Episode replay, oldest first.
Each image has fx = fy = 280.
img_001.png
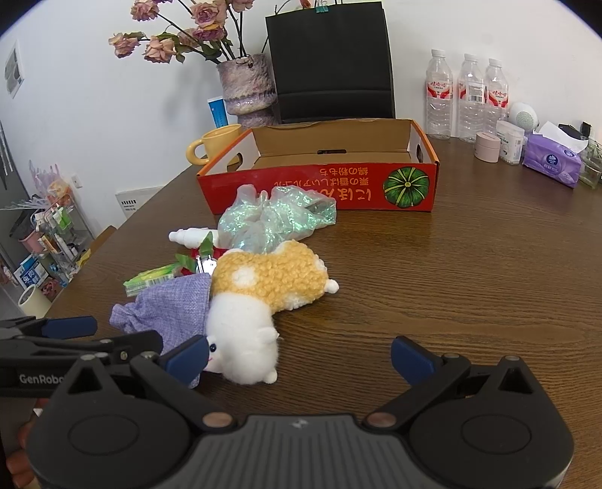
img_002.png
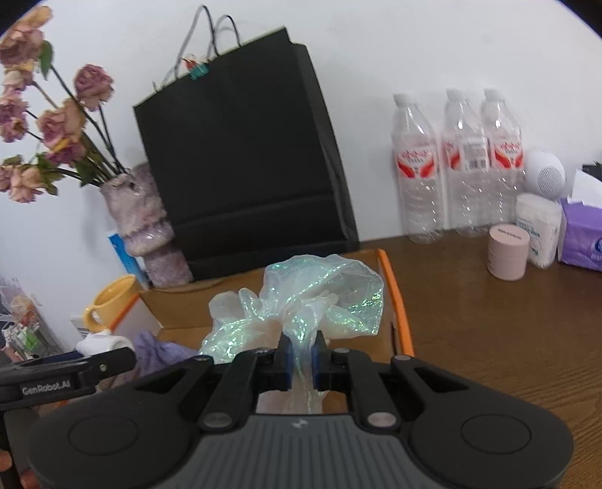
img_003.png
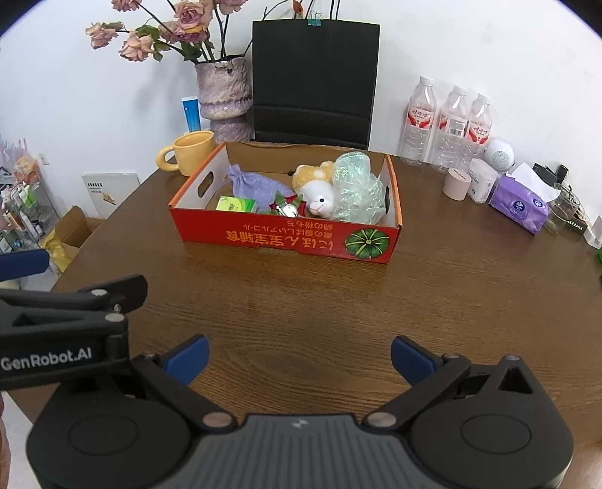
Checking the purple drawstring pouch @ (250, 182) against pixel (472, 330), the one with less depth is pixel (472, 330).
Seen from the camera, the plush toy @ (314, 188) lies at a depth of four hundred thirty-two millimetres.
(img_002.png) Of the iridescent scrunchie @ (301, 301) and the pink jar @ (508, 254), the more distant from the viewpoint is the pink jar.
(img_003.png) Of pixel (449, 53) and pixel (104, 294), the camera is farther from pixel (449, 53).
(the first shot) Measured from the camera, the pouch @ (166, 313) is two hundred thirty-six millimetres away.
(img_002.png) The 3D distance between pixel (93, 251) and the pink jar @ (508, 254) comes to nine hundred forty millimetres.
